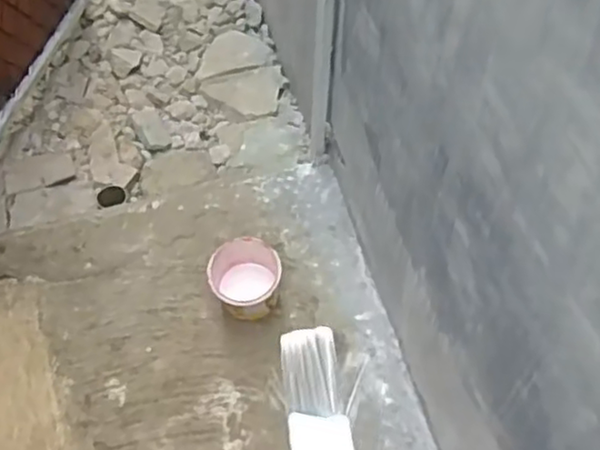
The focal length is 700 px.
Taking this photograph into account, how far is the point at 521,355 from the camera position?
3.454ft

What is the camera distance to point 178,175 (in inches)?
74.45

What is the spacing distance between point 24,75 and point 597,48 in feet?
5.389

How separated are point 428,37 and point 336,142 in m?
0.670

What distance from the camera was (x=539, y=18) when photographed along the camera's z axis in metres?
0.801

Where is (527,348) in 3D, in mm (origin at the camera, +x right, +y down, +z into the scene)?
(326, 175, 1026)

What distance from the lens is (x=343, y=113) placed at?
1.647m

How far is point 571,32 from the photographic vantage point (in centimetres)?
74.4

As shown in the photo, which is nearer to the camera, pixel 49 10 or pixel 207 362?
pixel 207 362

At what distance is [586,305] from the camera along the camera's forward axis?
83.8 cm

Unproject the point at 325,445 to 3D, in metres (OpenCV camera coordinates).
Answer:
(0.019, 0.163, 0.533)

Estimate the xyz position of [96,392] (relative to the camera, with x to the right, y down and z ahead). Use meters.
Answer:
(-0.451, 0.367, 1.569)

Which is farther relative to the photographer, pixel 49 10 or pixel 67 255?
pixel 49 10

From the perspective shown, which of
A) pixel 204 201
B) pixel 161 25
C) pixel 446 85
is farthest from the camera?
pixel 161 25

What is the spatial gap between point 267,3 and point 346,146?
0.750 meters

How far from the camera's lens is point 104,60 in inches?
85.32

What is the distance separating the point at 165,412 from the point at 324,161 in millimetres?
738

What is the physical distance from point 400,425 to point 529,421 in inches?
20.10

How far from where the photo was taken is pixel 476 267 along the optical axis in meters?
1.112

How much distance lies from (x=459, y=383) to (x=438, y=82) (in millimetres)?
559

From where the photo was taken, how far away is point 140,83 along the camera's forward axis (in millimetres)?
2134

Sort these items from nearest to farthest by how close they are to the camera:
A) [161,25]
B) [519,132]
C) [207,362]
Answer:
[519,132] → [207,362] → [161,25]

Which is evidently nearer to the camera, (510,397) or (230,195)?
(510,397)
